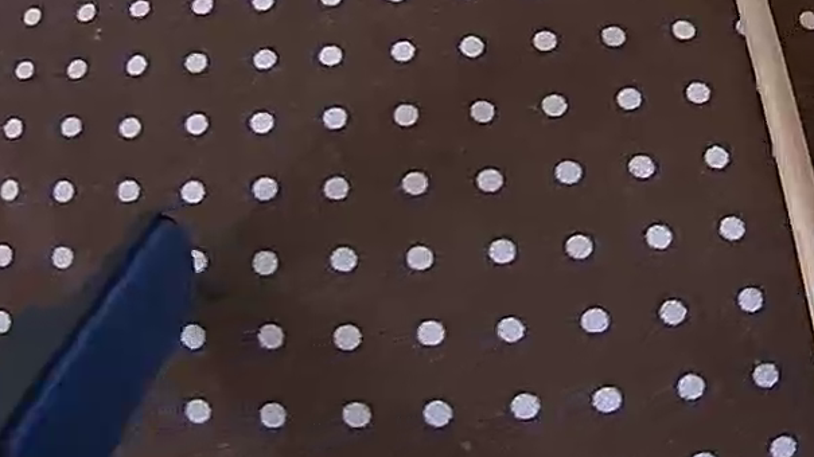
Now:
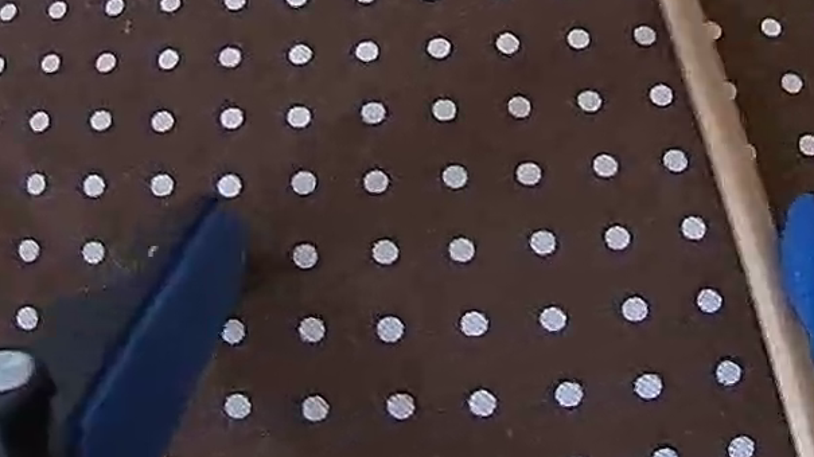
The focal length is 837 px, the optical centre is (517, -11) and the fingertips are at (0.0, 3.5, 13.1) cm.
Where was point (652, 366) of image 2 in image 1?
[611, 378]
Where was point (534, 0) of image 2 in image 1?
[501, 2]
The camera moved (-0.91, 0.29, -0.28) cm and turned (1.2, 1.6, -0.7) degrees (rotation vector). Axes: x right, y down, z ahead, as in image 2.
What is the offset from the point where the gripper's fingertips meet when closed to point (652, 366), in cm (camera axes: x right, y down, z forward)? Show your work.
In image 1: (611, 378)
Lens distortion: significant, but it mostly cancels in the depth
With the camera's turn undone = (611, 378) rotated by (-1.2, -1.6, 0.7) degrees = (583, 399)
Parallax in x = 583 - 652 = -69 px
Pixels from centre = 583 - 517 = 66 px
Depth = (focal length * move right - pixels from centre * move ahead) / parallax = (837 * (-0.91) - 66 * (-0.28)) / (-69) = (-761.67 - (-18.48)) / (-69) = -743.19 / (-69) = 10.8 cm
Right of the camera ~ 1.9 cm
Down from the camera ~ 5.3 cm
From the fingertips = (right, down, depth) - fingertips = (1.9, 5.3, 10.8) - (0.0, 3.5, 13.1) = (1.9, 1.8, -2.3) cm
Would closing now pinch that exact spot? maybe
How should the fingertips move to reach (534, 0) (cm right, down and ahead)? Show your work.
In image 1: (501, 2)
Lens distortion: small
With the camera's turn undone = (501, 2) rotated by (-1.2, -1.6, 0.7) degrees = (477, 19)
Parallax in x = 477 - 534 = -57 px
Pixels from centre = 477 - 517 = -40 px
Depth = (focal length * move right - pixels from centre * move ahead) / parallax = (837 * (-0.91) - (-40) * (-0.28)) / (-57) = (-761.67 - 11.2) / (-57) = -772.87 / (-57) = 13.6 cm
Right of the camera = (x - centre x) * depth / focal length = (534 - 517) * 13.6 / 837 = 0.3 cm
Down from the camera = (y - centre y) * depth / focal length = (0 - (-11)) * 13.6 / 837 = 0.2 cm
From the fingertips = (right, down, depth) - fingertips = (0.3, 0.2, 13.6) - (0.0, 3.5, 13.1) = (0.3, -3.3, 0.5) cm
Would closing now pinch that exact spot? no
